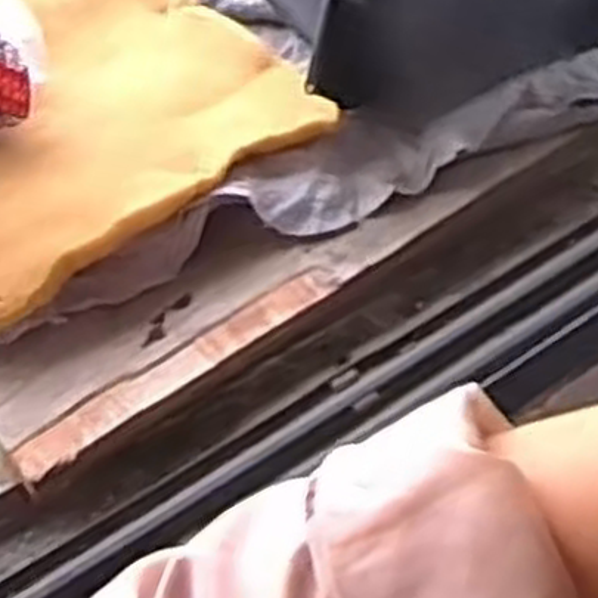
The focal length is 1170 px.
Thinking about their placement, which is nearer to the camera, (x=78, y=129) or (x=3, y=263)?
(x=3, y=263)

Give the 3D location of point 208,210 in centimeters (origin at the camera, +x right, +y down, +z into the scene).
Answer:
(-5.4, -5.3, 69.8)

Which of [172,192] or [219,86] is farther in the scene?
[219,86]

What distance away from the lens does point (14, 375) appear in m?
0.650

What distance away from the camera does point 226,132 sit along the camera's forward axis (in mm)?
727

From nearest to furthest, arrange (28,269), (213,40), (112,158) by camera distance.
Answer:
1. (28,269)
2. (112,158)
3. (213,40)

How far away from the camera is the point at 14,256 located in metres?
0.641

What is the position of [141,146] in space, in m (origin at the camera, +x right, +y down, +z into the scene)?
(-0.098, -0.094, 0.715)

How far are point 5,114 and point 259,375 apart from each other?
22.1cm

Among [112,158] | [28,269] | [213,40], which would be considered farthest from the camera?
[213,40]

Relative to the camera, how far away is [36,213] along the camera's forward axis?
0.658 m

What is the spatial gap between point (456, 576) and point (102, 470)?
0.405 m

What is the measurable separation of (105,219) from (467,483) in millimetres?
426

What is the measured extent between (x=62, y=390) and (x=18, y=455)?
0.048 meters

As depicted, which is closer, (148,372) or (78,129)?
(148,372)

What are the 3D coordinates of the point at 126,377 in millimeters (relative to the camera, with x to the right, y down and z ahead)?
(-95, 43, 645)

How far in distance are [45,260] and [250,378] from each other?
5.39 inches

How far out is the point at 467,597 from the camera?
0.264 m

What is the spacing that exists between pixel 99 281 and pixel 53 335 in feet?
0.143

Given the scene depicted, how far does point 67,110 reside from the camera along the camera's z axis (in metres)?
0.746

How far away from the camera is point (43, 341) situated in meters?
0.665

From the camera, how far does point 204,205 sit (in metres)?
0.693

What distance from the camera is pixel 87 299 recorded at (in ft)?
2.239
